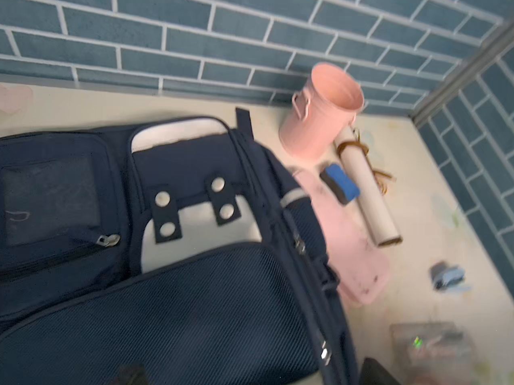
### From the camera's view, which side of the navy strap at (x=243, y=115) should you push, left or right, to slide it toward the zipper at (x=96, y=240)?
Right

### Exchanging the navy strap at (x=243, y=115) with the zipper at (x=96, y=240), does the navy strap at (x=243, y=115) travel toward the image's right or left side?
Left

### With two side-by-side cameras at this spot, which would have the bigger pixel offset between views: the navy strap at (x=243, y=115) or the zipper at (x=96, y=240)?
The zipper

